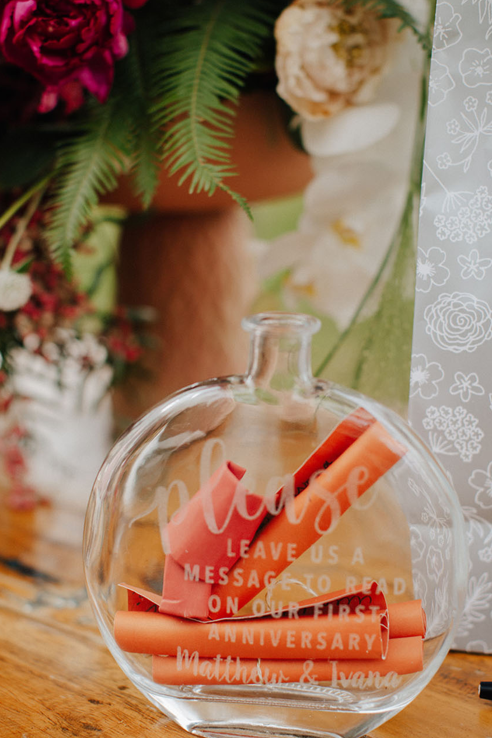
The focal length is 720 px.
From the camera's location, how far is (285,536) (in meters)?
0.32

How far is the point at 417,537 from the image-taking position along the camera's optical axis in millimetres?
330

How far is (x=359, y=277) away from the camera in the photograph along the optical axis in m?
0.56

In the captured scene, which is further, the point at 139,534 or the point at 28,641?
the point at 28,641

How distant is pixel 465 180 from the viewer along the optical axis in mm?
373

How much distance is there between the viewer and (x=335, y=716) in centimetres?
32

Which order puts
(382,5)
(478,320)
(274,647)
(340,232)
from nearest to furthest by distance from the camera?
(274,647) < (478,320) < (382,5) < (340,232)

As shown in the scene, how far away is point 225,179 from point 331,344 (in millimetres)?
149

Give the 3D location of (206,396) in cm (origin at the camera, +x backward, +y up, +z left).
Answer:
(-35, -1, 2)

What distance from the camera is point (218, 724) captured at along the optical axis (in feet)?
1.06

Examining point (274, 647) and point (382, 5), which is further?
point (382, 5)

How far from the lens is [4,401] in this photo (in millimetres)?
586

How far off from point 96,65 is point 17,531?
1.13ft

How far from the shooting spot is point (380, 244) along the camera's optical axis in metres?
0.55

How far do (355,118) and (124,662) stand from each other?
0.37m

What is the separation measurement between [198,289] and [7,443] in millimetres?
213

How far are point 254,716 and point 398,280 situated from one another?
299 mm

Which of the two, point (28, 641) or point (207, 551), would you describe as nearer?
point (207, 551)

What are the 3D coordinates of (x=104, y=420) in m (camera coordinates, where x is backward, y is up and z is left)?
(-0.76, -0.05, 0.15)

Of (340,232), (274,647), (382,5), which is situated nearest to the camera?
(274,647)

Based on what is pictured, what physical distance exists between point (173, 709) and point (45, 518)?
286 millimetres

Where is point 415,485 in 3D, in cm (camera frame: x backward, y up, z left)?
(-33, -5, -8)

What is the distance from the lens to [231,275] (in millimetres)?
649
